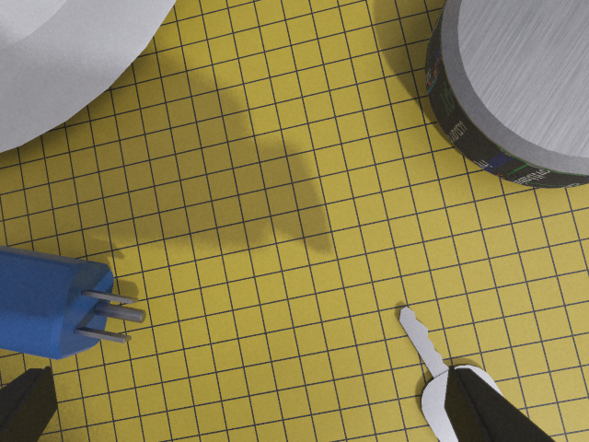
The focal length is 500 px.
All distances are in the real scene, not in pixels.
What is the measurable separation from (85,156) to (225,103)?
59 mm

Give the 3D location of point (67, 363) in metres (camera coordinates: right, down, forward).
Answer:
(-0.086, 0.054, 0.187)

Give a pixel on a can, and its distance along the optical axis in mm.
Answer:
(551, 87), 148 mm

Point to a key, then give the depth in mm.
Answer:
[438, 378], 174 mm

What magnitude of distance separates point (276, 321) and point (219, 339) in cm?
2.2

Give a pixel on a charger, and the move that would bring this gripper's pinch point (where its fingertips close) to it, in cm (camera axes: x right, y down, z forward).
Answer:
(25,300), offset (-7.2, -1.6, 3.1)

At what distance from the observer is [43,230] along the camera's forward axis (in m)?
0.192

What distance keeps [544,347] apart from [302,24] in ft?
0.478

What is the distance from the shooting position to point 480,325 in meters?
0.178

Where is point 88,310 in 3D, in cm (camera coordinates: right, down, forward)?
(-7.1, 3.1, 17.0)

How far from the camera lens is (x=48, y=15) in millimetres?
196

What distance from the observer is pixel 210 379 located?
7.20 inches

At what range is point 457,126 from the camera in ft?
0.544

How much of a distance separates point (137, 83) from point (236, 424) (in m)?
0.134

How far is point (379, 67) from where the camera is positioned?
18.8 centimetres

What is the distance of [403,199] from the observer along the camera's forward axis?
0.184 metres

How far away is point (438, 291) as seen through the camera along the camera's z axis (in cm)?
18.0
